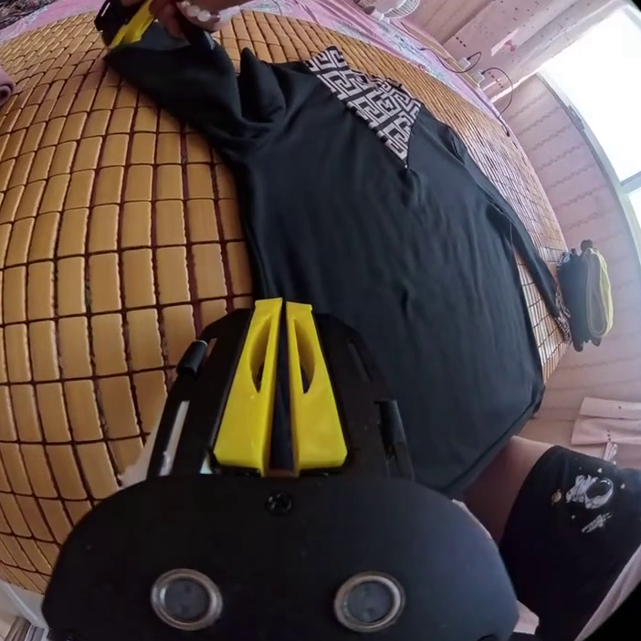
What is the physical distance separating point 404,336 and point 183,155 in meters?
0.234

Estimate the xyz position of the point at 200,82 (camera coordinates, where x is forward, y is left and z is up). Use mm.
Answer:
(136, 92, 193)

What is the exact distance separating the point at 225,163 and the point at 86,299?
144 millimetres

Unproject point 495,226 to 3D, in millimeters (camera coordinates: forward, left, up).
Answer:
(341, -281, 140)

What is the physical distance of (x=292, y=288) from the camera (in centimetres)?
17.6

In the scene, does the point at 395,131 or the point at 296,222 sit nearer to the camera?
the point at 296,222

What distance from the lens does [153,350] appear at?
0.429 feet

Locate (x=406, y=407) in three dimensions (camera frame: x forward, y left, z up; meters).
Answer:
(0.203, -0.072, -0.072)

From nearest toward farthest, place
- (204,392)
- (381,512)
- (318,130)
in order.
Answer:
(381,512)
(204,392)
(318,130)

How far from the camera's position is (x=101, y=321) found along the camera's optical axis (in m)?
0.116

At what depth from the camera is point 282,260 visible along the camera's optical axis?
0.176 meters

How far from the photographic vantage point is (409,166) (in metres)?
0.268

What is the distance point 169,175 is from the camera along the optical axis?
0.148m

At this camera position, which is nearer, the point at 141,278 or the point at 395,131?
the point at 141,278

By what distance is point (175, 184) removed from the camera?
5.89 inches

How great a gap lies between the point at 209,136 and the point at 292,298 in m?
0.151

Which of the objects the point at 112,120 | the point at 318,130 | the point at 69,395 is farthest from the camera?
the point at 318,130

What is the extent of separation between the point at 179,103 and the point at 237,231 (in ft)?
0.445

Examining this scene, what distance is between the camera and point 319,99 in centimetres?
22.8

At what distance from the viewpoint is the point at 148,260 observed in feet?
0.439

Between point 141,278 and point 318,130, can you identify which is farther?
point 318,130

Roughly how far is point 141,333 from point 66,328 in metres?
0.050

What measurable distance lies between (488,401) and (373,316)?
19.2 cm
